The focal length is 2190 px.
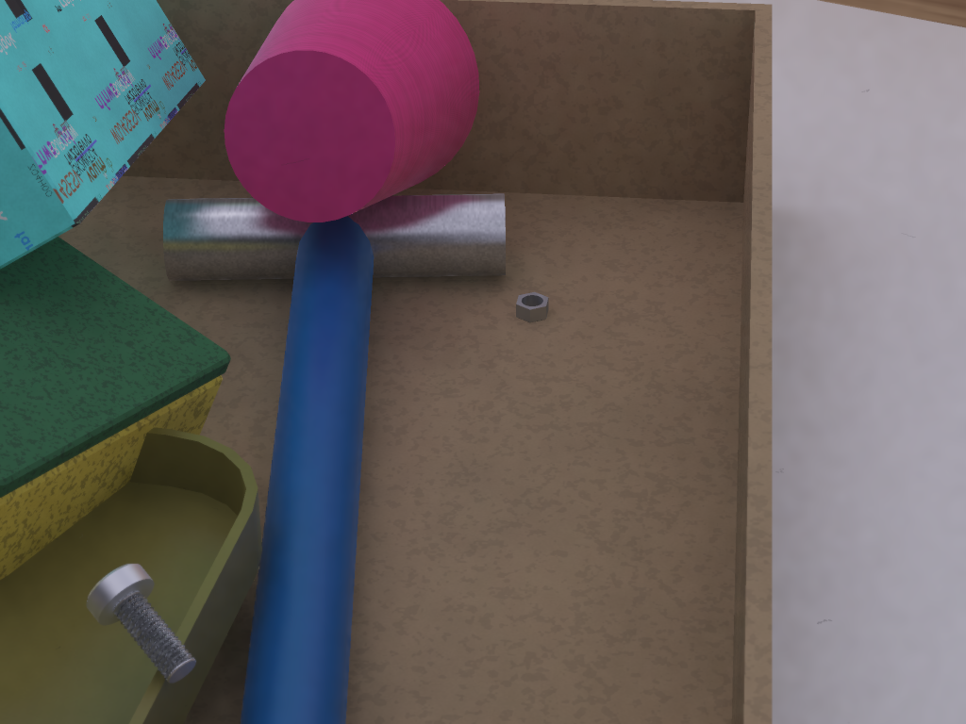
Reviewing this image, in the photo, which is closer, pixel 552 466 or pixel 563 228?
pixel 552 466

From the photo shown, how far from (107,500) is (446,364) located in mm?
137

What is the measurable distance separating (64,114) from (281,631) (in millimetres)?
160

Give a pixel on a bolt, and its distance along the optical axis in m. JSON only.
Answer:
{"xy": [140, 618], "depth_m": 0.487}

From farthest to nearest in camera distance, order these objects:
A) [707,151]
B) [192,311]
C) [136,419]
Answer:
[707,151] > [192,311] > [136,419]

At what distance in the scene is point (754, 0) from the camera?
91.6 centimetres

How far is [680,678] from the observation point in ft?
1.804

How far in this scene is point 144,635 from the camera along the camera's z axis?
0.485 meters

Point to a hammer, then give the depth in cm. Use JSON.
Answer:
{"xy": [321, 407], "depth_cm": 60.9}

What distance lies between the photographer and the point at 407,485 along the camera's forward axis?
621 millimetres

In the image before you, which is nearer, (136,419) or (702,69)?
(136,419)

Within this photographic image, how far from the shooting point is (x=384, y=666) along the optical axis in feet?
1.820

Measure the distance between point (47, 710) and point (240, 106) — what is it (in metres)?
0.219

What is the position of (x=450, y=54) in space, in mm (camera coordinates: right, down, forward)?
(-10, -99, 705)

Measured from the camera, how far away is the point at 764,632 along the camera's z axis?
0.453 metres

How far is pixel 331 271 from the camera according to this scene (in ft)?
2.207

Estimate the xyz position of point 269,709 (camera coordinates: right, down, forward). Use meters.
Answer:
(-0.049, 0.080, 0.505)

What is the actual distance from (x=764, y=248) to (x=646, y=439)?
79 millimetres

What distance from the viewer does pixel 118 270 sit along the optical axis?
72.6 cm
